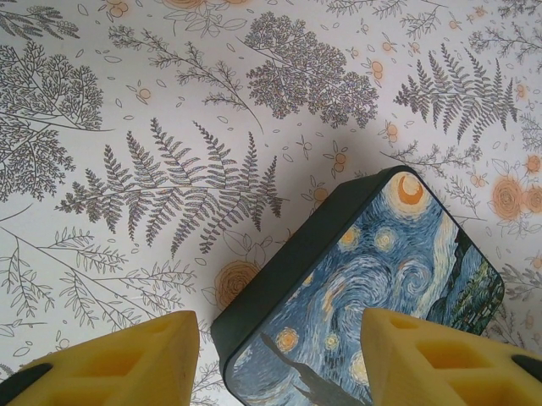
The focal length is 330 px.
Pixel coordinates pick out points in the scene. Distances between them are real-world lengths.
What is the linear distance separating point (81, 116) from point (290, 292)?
186 millimetres

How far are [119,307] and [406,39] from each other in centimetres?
34.0

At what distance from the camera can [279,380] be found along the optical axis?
0.179 metres

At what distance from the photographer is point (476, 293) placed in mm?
225

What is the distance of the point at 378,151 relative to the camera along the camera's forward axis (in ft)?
0.976

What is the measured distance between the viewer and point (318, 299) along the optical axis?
189 mm

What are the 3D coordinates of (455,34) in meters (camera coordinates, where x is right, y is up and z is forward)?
(0.186, 0.174, 0.334)

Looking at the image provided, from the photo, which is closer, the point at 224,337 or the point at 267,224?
the point at 224,337

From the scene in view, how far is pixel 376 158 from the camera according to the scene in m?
0.296

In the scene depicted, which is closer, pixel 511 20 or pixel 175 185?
pixel 175 185

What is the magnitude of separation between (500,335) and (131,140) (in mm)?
385

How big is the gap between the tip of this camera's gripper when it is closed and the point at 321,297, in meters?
0.102

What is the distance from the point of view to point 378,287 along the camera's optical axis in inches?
7.95

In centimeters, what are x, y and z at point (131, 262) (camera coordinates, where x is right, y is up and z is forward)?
(-10.0, -4.2, 23.1)

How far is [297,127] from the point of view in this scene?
27.5 centimetres

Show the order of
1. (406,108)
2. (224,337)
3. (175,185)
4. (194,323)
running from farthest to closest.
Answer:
(406,108), (175,185), (224,337), (194,323)

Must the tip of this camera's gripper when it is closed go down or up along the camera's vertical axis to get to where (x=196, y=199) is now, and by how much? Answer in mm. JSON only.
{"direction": "up", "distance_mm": 38}

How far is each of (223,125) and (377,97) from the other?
14.5cm

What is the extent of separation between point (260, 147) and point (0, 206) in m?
0.180

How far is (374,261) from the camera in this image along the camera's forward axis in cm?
20.2

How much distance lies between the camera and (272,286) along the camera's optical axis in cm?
21.1

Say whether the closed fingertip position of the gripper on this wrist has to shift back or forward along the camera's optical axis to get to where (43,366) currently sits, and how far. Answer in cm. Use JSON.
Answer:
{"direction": "back", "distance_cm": 3.0}

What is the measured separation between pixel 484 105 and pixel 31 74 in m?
0.402

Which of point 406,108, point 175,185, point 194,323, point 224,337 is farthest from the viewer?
point 406,108

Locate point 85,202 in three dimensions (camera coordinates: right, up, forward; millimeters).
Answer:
(-129, 1, 225)

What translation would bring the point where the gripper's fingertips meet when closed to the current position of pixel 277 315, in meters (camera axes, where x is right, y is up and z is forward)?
(0.000, -0.027, 0.087)
